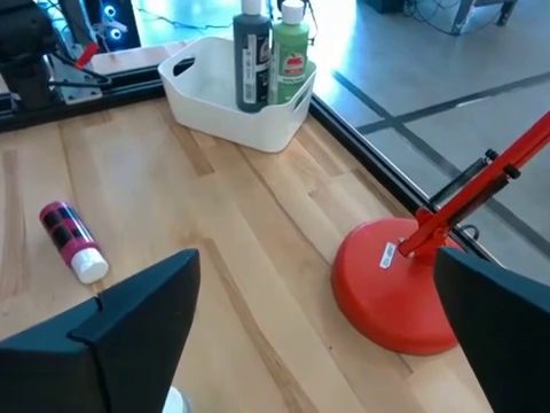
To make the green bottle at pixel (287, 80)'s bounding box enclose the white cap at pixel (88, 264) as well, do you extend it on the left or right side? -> left
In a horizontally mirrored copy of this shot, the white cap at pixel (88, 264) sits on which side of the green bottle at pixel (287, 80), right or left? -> right
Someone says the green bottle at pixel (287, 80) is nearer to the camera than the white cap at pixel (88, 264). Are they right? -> no
